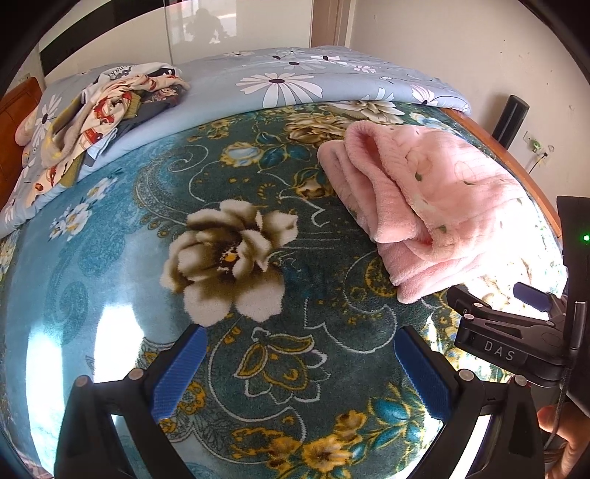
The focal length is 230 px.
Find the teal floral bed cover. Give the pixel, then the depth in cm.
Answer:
(110, 258), 23.4 cm

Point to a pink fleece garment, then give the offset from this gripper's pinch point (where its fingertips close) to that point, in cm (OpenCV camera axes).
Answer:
[435,199], offset (13.4, -9.4, 5.8)

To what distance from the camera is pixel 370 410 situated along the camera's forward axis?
163 mm

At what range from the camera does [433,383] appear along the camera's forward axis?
68mm

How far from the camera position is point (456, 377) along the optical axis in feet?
0.203

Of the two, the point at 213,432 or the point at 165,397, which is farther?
the point at 213,432

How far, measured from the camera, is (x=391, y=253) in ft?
0.650

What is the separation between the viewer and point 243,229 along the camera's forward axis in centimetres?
25.5

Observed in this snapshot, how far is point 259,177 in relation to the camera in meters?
0.303

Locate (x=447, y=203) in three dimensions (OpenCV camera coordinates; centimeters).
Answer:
(14.4, -5.5, 18.2)

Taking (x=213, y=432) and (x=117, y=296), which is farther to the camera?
(x=117, y=296)

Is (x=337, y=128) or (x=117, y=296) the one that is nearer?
(x=117, y=296)

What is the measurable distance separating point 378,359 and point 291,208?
7.68 inches

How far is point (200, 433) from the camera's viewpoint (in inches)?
5.82

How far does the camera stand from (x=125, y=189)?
0.306 metres

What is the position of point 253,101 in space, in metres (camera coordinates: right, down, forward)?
(-0.100, -0.346, 0.403)

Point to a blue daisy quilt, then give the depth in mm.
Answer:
(295,81), 417 mm

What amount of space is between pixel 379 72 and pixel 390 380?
2.779 ft

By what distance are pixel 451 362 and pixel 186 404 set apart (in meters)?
0.267

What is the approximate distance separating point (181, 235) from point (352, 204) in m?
0.202
